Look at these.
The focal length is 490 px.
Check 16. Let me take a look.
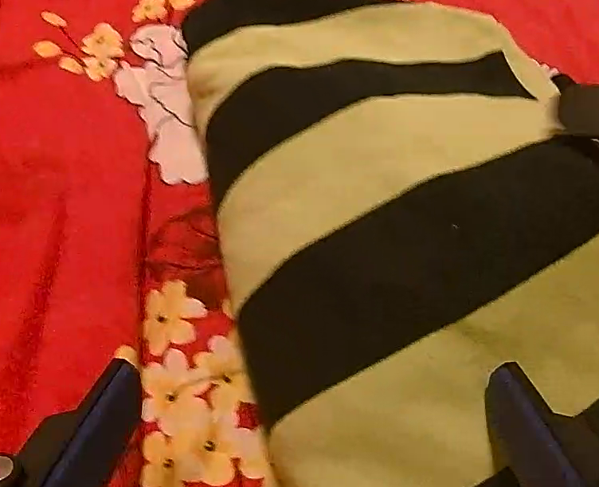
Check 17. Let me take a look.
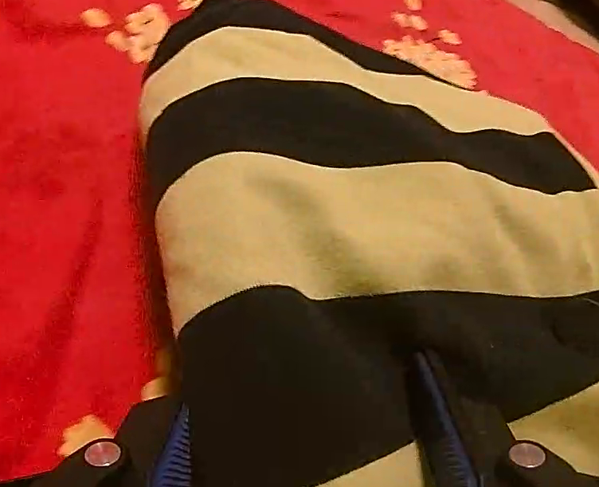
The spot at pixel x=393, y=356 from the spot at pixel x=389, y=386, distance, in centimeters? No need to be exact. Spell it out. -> One centimetre.
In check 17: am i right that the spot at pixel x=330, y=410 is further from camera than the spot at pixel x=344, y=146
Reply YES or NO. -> NO.
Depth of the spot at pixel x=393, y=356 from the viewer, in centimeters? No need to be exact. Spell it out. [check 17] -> Twelve centimetres.
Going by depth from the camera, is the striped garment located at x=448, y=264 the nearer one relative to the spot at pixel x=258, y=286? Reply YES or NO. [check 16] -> YES.
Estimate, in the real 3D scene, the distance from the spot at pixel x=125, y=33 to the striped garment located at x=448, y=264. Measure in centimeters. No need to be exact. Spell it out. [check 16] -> Twenty-four centimetres.
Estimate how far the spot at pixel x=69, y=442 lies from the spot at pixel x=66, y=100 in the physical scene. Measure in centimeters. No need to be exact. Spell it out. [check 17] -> Fifteen centimetres.
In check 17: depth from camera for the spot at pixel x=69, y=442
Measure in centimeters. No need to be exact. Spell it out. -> Fourteen centimetres.
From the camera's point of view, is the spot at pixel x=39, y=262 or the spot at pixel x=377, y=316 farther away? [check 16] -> The spot at pixel x=39, y=262.
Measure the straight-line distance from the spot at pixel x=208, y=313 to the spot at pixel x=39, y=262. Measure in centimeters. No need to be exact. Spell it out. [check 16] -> Seven centimetres.
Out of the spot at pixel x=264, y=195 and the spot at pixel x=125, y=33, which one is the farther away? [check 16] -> The spot at pixel x=125, y=33.
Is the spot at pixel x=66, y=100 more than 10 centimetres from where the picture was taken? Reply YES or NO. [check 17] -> YES.
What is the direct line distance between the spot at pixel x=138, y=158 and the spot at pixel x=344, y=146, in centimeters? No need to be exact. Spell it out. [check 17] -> Eleven centimetres.
